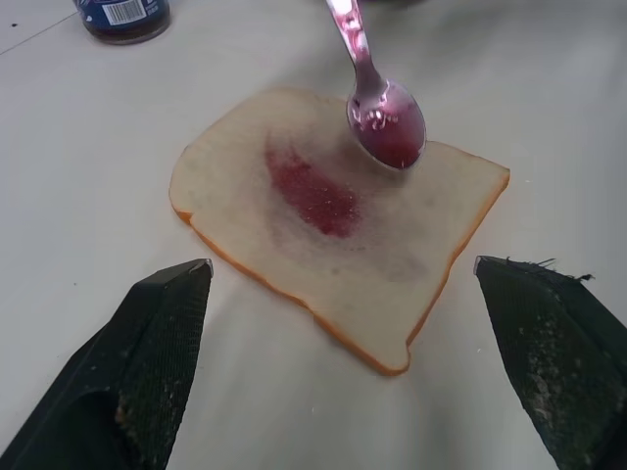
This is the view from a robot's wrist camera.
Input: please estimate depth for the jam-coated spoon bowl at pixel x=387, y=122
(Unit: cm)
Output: About 15.6 cm
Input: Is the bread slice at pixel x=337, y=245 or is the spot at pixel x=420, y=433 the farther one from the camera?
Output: The bread slice at pixel x=337, y=245
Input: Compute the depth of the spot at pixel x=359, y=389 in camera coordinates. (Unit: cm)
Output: About 13.0 cm
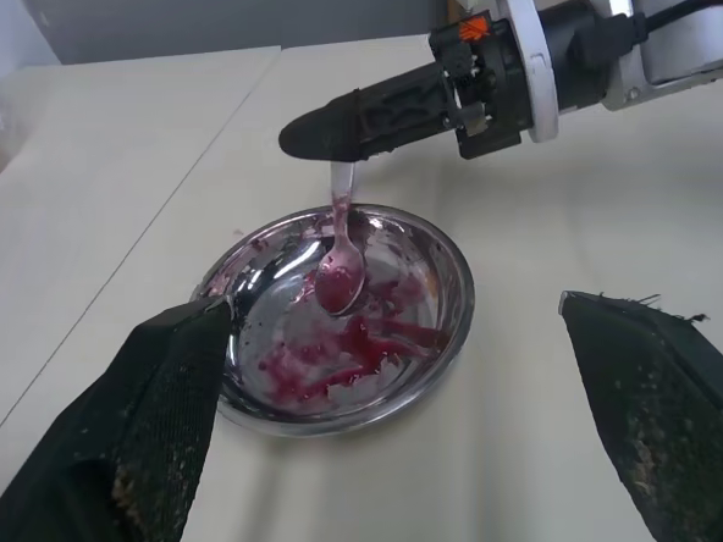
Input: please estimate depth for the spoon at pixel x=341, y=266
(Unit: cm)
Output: About 26.3 cm
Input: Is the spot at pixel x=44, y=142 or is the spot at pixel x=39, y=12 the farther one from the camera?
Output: The spot at pixel x=39, y=12
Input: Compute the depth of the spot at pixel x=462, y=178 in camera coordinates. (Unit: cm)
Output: About 31.0 cm
